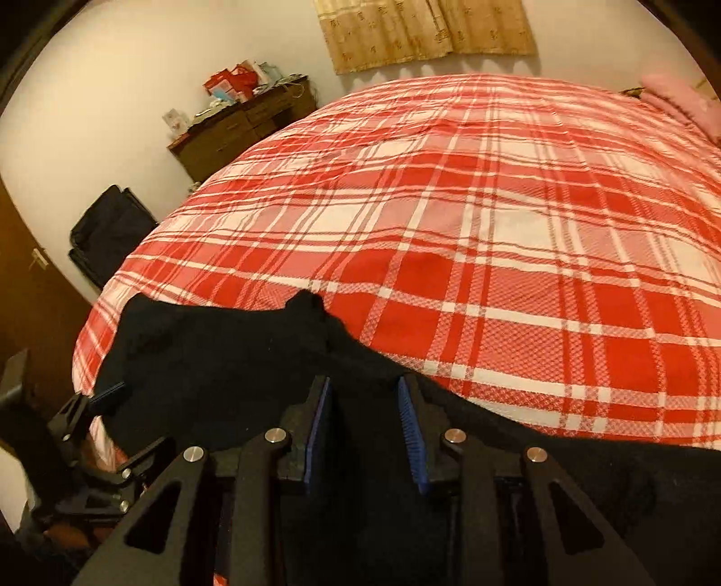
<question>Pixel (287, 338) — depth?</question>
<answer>Approx. 16 centimeters</answer>
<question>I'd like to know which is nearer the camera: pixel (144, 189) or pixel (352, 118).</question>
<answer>Pixel (352, 118)</answer>
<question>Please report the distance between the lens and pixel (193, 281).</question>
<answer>Approx. 26 centimeters</answer>
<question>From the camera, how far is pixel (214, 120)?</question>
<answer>Approx. 125 centimeters</answer>
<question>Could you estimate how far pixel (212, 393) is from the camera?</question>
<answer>Approx. 15 centimeters</answer>
